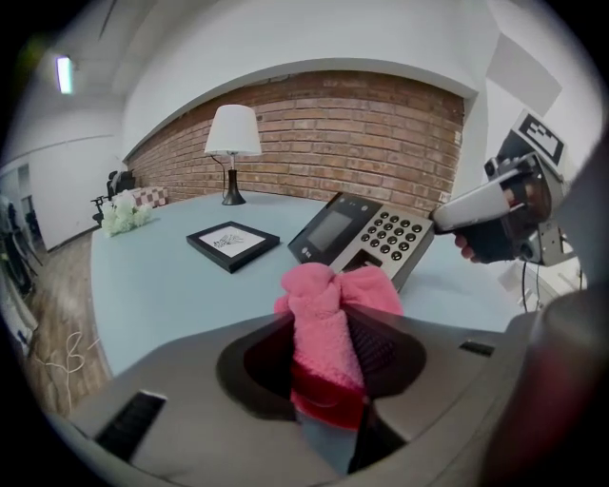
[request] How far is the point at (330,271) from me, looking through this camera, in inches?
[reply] 4.6 in
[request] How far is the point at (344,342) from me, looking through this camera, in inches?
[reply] 3.6 in
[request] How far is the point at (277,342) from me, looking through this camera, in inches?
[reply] 3.1 in
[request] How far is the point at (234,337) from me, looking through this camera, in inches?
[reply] 2.4 in
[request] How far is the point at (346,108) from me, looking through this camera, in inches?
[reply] 20.4 in
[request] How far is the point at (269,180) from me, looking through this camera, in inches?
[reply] 30.4 in
